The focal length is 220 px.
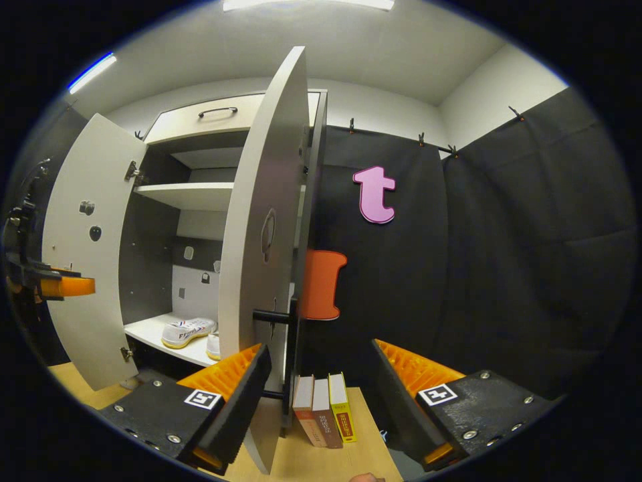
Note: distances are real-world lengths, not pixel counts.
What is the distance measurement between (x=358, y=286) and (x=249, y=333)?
0.647 m

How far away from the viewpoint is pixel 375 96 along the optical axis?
143.5 cm

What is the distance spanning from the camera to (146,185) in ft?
1.474

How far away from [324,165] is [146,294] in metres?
0.844

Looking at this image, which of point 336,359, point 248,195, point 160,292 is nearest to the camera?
point 248,195

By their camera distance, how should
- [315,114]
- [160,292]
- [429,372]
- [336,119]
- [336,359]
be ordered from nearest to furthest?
[429,372], [315,114], [160,292], [336,359], [336,119]

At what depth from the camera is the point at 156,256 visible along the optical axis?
548 millimetres

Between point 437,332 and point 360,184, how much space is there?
30.28 inches

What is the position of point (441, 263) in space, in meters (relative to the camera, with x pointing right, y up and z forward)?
(0.485, -0.100, 0.754)

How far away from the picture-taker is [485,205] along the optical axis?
63.3 cm

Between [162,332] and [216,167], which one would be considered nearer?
[162,332]

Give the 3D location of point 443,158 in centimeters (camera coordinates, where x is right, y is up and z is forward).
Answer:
(63.2, 48.4, 88.1)

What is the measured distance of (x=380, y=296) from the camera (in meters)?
0.739

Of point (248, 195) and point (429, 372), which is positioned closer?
point (429, 372)

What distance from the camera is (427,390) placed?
6.2cm

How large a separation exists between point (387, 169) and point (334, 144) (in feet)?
0.832

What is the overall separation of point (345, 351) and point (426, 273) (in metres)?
0.467

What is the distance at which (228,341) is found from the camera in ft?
0.364

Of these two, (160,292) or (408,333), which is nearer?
(160,292)

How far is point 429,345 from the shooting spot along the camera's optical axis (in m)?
0.705

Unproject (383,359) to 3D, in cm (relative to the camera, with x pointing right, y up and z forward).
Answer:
(3.9, -8.1, 10.7)

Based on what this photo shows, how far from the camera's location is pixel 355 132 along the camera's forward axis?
33.20 inches

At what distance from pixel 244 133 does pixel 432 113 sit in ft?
6.272
